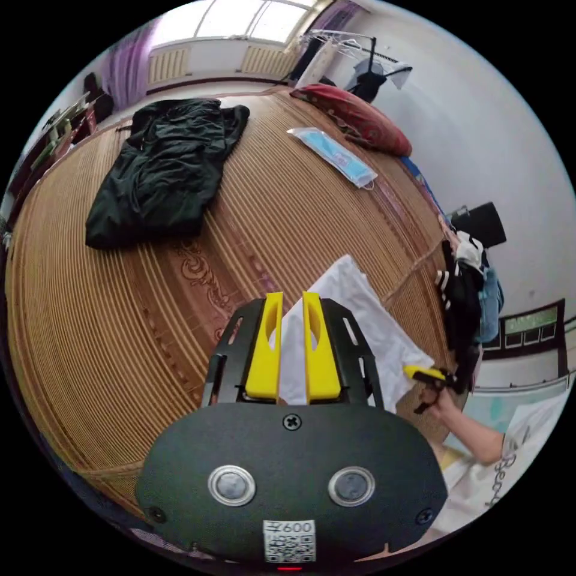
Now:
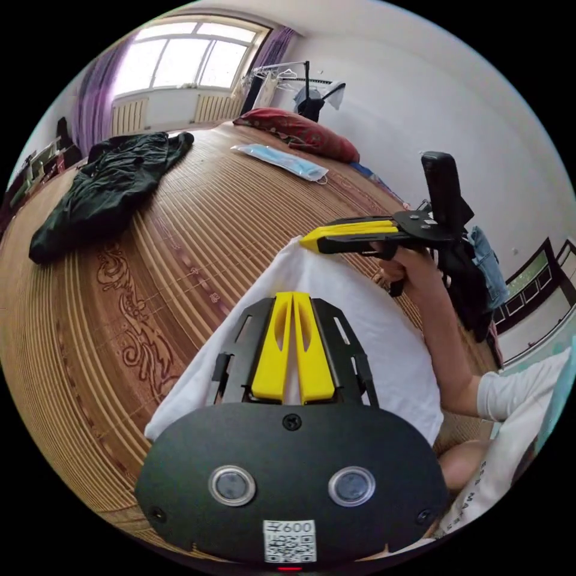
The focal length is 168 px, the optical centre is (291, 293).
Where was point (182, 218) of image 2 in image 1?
[250, 222]
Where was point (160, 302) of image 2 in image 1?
[241, 297]
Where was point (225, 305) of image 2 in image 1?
[284, 305]
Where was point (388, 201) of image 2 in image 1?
[424, 212]
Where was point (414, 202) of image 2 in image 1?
[454, 204]
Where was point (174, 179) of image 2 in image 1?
[236, 170]
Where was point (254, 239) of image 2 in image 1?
[306, 253]
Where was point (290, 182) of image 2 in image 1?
[340, 186]
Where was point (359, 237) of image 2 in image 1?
moved
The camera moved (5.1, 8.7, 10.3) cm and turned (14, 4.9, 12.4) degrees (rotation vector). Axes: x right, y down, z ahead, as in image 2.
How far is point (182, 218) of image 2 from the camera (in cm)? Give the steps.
Match in image 1: (250, 222)
Lens distortion: too large to triangulate
Depth by eye ≈ 23.2 cm
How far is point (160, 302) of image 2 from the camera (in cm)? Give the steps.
Match in image 1: (241, 297)
Lens distortion: too large to triangulate
Depth by eye ≈ 15.9 cm
